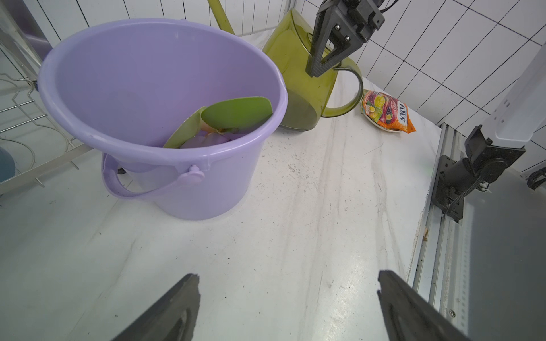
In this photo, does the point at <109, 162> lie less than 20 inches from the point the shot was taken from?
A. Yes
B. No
A.
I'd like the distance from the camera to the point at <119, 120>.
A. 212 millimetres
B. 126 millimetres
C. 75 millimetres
A.
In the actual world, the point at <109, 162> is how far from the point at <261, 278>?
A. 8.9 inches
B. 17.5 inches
A.
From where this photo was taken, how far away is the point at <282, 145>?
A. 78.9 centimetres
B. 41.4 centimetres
B.
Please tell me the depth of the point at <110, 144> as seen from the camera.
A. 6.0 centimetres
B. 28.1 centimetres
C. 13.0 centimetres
C.
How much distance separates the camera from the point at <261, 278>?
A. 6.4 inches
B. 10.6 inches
B.
